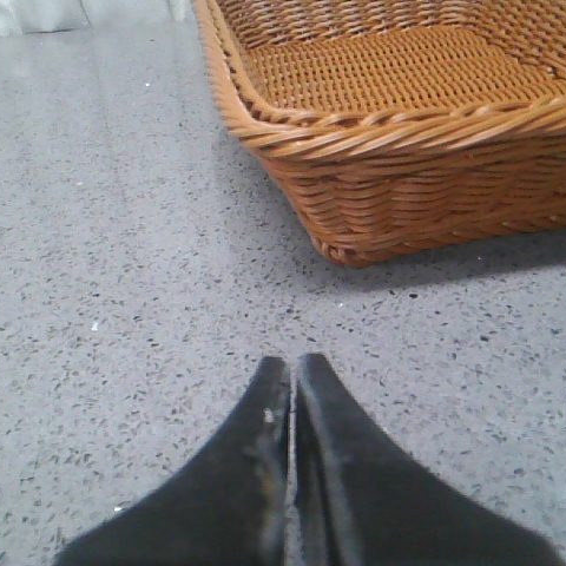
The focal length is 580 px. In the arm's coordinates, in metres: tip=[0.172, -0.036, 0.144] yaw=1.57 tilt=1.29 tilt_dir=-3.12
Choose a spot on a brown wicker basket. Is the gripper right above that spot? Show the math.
Brown wicker basket: pixel (441, 176)
Going straight down, the gripper lands at: (290, 531)
Gap right in the picture ≈ 0.049 m
Gap up in the picture ≈ 0.090 m
Picture right, in the arm's axes = (cos(yaw), sin(yaw)) = (cos(1.57), sin(1.57)) = (0.001, 1.000)
Picture up, in the arm's axes = (-sin(yaw), cos(yaw)) = (-1.000, 0.001)
Move = gap right × picture right + gap up × picture up = 0.049 × (0.001, 1.000) + 0.090 × (-1.000, 0.001) = (-0.090, 0.049) m
Goal = tip + move = (0.172, -0.036) + (-0.090, 0.049) = (0.082, 0.013) m
Length of the move = √((-0.090)² + 0.049²) = 0.102 m
Lined up (within 0.02 m)? 0.102 ≥ 0.02, so no
